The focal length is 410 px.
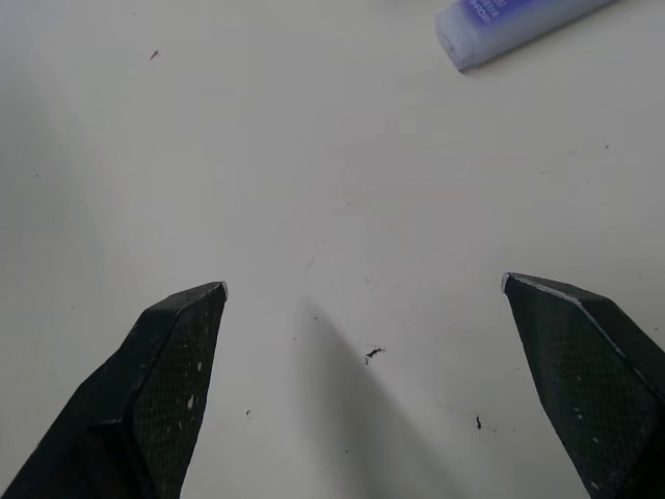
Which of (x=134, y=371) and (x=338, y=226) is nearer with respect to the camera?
(x=134, y=371)

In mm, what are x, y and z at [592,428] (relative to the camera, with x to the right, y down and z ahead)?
(45, 30, 68)

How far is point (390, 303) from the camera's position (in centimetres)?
12.4

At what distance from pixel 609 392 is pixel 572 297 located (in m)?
0.017

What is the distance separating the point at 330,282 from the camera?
0.435 feet

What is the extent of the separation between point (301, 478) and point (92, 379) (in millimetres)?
73

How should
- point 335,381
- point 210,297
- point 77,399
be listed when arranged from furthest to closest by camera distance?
1. point 335,381
2. point 210,297
3. point 77,399

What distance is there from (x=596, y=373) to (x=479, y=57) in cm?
11.5

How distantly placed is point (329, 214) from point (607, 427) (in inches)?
3.83

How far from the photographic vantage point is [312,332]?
12.8 cm

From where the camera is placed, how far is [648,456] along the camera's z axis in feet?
0.196

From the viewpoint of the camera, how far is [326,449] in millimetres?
115

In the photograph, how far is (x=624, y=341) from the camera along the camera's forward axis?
6.5 cm

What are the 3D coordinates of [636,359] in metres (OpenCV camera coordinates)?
(0.047, 0.017, 0.062)

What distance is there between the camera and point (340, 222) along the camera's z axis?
0.139 meters

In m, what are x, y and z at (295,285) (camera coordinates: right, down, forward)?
(-0.010, 0.012, 0.136)

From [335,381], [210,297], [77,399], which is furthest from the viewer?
[335,381]

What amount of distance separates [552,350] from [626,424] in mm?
21

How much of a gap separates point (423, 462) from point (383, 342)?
0.033 metres

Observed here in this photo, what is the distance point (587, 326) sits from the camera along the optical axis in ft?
0.232

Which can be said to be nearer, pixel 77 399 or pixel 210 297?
pixel 77 399

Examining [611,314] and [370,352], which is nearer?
[611,314]

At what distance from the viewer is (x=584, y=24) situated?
0.460 ft
